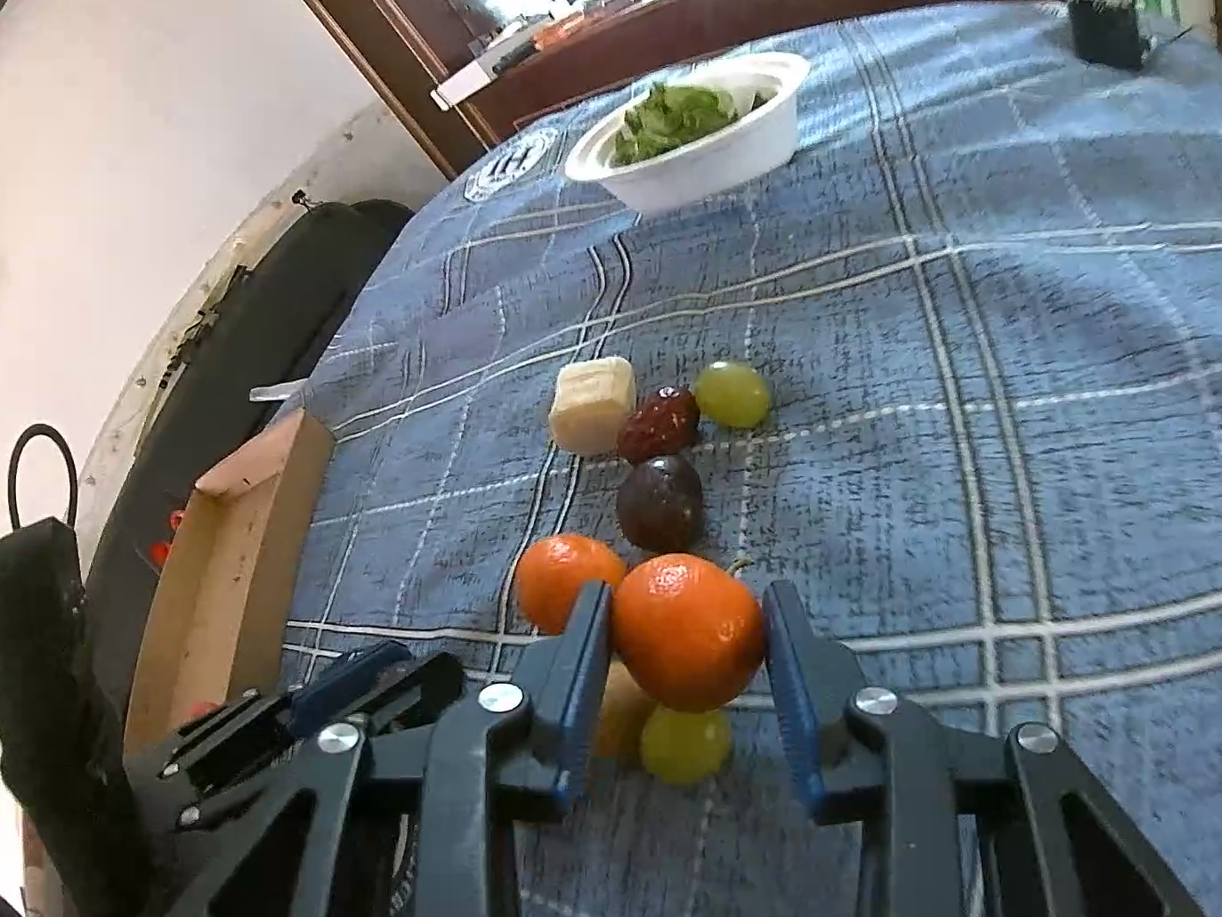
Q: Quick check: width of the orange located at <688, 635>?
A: 33 millimeters
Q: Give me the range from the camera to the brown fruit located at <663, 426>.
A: 181 millimeters
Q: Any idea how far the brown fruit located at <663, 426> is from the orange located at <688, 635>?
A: 91 millimeters
